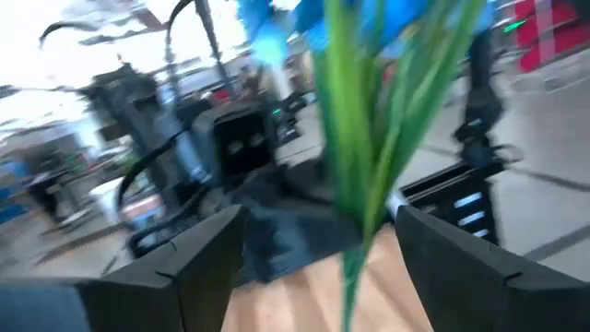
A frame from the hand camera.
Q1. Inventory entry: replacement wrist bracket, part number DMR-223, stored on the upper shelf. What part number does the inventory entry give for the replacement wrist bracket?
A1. The part number given is DMR-223.

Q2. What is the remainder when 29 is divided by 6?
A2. Five

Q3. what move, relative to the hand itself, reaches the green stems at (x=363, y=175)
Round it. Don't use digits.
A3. right by one inch / up by zero inches / forward by one inch

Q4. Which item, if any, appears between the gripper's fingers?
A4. Artificial-looking flower stems

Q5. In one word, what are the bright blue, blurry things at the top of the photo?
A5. Flowers

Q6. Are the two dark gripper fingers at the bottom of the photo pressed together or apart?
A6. Apart (open)

